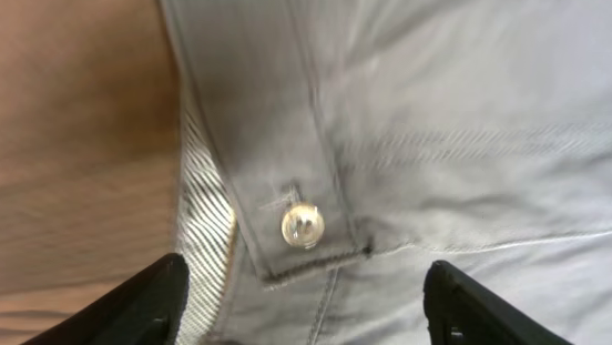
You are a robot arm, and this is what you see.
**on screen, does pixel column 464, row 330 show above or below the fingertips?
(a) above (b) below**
b

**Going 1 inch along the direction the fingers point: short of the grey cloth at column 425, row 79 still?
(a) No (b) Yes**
b

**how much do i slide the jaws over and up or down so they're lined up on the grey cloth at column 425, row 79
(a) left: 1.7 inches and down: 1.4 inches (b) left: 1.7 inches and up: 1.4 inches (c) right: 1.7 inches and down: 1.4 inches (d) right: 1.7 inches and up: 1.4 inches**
d

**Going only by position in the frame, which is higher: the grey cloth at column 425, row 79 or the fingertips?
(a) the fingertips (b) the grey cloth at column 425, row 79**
b

